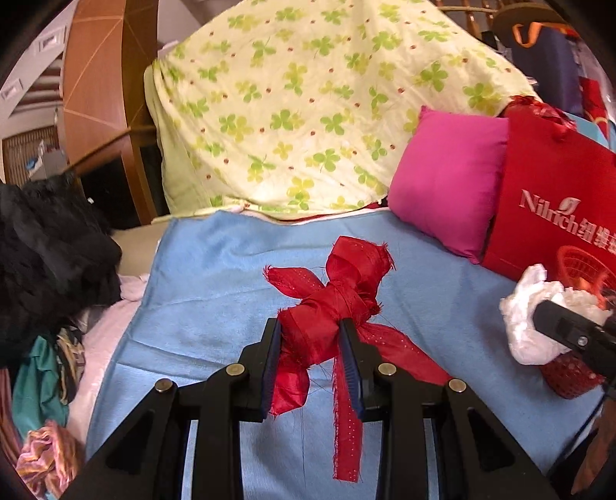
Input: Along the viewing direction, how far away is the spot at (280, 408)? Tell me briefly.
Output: 11.0 centimeters, roughly.
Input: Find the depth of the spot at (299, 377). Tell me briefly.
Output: Depth: 11.4 centimeters.
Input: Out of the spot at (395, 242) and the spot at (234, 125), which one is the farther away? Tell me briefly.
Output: Looks like the spot at (234, 125).
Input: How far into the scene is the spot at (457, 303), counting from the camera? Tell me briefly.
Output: Roughly 32.5 centimeters.
